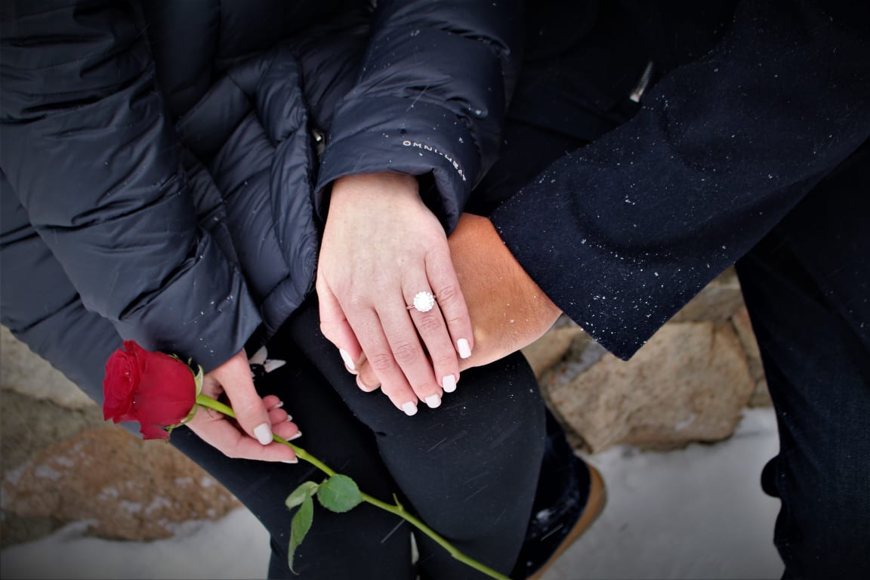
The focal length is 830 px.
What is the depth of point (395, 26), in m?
0.63
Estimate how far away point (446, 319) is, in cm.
56.6
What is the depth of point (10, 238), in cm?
62.4
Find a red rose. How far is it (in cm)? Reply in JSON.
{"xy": [148, 390], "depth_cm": 51.6}
